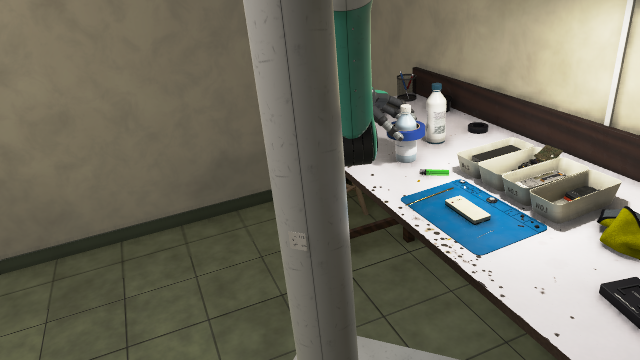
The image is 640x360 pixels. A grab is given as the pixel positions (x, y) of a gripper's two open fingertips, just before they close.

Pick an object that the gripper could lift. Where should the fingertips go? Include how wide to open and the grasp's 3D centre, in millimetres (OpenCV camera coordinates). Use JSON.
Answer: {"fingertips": [[453, 217], [480, 206]], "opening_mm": 87, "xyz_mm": [354, 77, 1118]}

